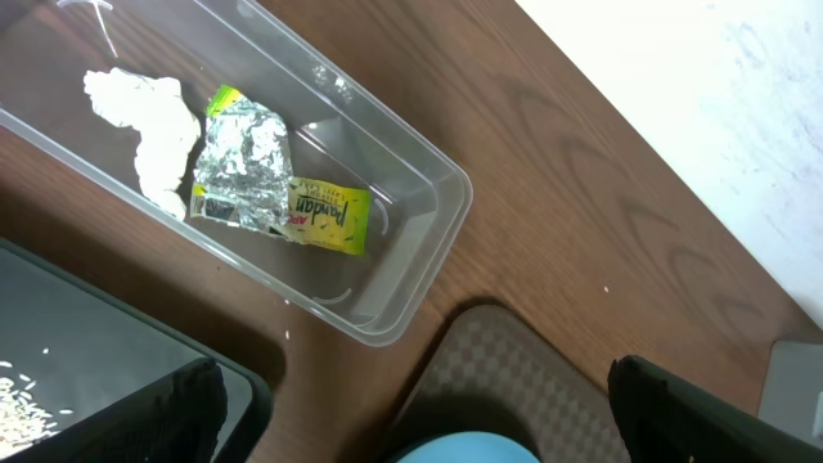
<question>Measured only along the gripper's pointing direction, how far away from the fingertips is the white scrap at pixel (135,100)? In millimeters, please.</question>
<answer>Roughly 211 mm</answer>
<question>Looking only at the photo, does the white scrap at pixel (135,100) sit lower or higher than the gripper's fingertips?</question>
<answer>Higher</answer>
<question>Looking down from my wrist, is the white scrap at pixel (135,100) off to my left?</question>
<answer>Yes</answer>
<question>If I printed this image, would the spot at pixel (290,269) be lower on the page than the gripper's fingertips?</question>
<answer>No</answer>
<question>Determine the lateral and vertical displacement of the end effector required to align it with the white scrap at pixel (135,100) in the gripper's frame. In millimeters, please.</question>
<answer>Left 183 mm and up 31 mm</answer>
